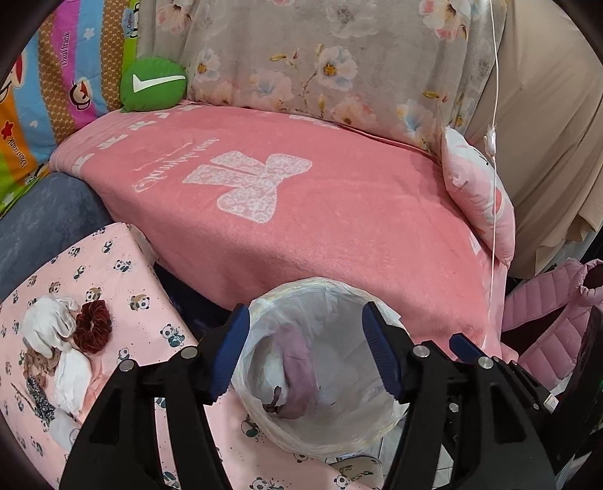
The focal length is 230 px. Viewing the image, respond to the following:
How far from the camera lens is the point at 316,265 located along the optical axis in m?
0.344

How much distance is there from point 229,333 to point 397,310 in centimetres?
30.5

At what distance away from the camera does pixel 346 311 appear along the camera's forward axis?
36.6 cm

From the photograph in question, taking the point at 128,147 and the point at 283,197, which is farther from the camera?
the point at 128,147

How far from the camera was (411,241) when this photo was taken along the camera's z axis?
413 millimetres

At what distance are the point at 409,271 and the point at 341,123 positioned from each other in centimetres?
68.2

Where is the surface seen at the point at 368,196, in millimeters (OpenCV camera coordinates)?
(134, -111, 486)

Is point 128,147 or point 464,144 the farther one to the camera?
point 464,144

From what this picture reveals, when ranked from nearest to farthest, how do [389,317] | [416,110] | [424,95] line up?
[389,317], [424,95], [416,110]

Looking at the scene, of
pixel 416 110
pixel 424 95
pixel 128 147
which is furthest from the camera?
pixel 416 110

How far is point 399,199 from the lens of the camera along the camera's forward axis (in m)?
0.500

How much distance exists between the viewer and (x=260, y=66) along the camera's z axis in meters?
0.686

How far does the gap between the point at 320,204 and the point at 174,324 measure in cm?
32.5

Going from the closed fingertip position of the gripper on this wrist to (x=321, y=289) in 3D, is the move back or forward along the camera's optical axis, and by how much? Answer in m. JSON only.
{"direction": "forward", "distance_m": 0.214}

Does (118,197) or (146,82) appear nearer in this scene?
(118,197)

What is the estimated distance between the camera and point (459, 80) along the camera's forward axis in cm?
49.9

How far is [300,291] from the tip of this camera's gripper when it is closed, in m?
0.205

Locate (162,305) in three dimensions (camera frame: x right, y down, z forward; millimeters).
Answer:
(-206, 83, 278)

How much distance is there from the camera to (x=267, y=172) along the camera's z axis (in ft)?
1.576

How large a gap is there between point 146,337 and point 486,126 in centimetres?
105.1

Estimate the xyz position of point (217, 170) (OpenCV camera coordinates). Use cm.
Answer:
(-19.0, -16.2, 45.1)

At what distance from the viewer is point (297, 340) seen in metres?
0.419

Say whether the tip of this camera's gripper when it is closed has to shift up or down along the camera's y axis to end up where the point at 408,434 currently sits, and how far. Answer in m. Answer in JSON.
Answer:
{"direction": "down", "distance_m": 0.018}

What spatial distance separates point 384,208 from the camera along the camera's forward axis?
466mm

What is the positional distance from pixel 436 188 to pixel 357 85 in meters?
0.450

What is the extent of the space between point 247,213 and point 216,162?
0.201 metres

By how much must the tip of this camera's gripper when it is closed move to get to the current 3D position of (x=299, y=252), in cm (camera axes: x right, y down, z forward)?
(-1.1, -2.7, 21.7)
